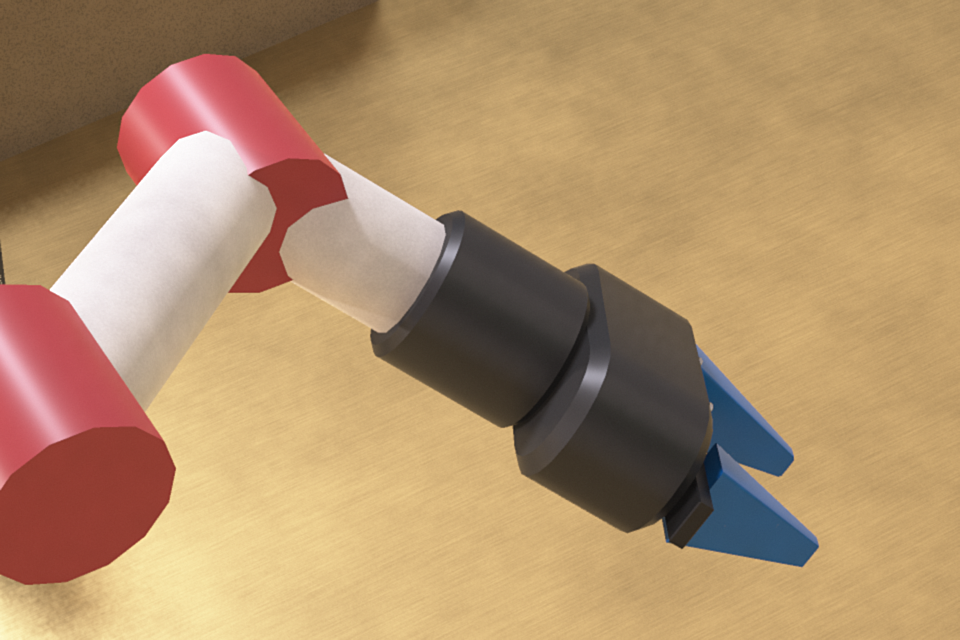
What depth does the camera see the spot at pixel (856, 427) at?
1. 2213 mm 2. 1110 mm
=> 2.
Is the gap between the camera and the spot at pixel (67, 89) smaller than 2000 mm?
1. No 2. Yes
=> 2.
If I'm looking through this camera, how far away is the spot at pixel (187, 377)?
1. 2328 mm 2. 1115 mm 3. 1612 mm 4. 772 mm
=> 2.
How far from the spot at pixel (165, 566) is the spot at pixel (856, 427)?
1. 183 mm 2. 292 mm
=> 2.
need distance the spot at pixel (136, 3) to the spot at pixel (0, 66)
1. 38 mm 2. 20 mm 3. 70 mm
=> 3.
Please tell me the depth of the spot at pixel (165, 566) as seen from the camera.
1. 337 mm 2. 1042 mm 3. 592 mm 4. 1832 mm
=> 2.
The spot at pixel (126, 556) — depth?
1. 494 mm 2. 233 mm 3. 1044 mm
=> 3.
